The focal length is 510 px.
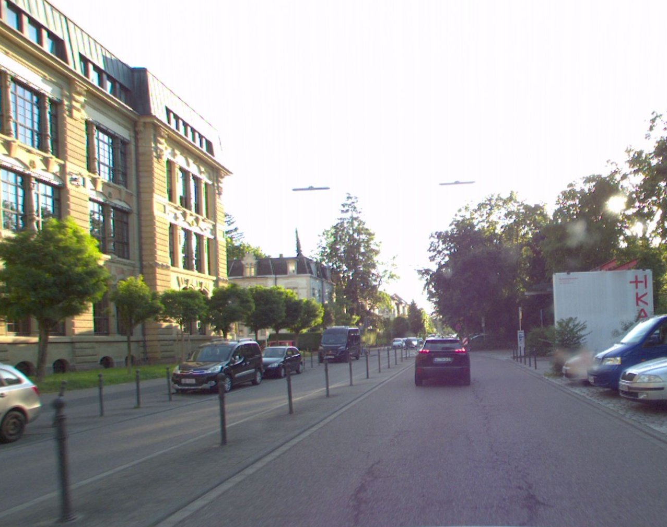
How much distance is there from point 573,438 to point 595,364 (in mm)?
5343

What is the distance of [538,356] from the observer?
29.3m

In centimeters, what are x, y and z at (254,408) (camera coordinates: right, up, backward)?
(-178, -347, -1267)

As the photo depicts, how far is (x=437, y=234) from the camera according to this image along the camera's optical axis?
52.3 metres

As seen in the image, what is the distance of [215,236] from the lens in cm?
4700

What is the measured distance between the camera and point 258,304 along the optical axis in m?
40.6

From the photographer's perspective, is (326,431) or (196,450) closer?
(196,450)

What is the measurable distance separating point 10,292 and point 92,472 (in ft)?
50.8

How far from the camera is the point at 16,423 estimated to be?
35.7ft

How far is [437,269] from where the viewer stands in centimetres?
5039

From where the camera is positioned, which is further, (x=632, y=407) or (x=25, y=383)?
(x=25, y=383)

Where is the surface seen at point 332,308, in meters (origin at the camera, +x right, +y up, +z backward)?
(0.50, -6.01, -68.99)

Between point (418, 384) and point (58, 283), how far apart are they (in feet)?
44.5

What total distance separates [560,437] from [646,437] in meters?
1.25

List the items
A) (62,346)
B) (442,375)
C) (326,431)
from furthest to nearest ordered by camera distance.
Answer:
(62,346) > (442,375) > (326,431)

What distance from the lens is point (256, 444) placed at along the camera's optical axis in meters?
7.52

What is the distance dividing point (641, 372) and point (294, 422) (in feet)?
21.1

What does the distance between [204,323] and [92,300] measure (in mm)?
13973

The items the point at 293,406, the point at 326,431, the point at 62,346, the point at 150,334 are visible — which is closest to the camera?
the point at 326,431

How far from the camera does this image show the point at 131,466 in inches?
273

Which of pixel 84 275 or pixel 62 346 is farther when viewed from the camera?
pixel 62 346

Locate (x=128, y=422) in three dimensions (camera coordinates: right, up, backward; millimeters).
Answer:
(-4446, -3609, -12539)

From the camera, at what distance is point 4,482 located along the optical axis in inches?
277
